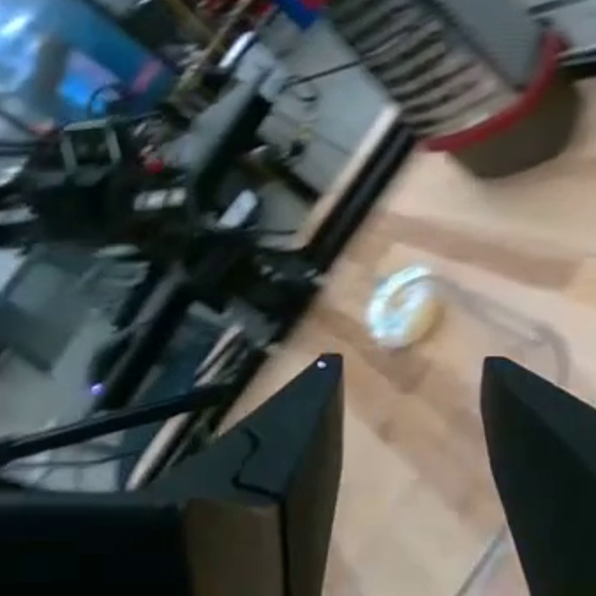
**Question:** Is the white-iced donut under 0.1 metres across? (yes/no)
**Answer:** Yes

**Question:** Given the location of the grater near x=473, y=59, what camera-frame translation (left/right, up/down, forward/back) would bring the white-iced donut near x=406, y=305 to it? No need to be exact.
**Answer:** 0.05 metres to the right / 0.21 metres up / 0.06 metres back

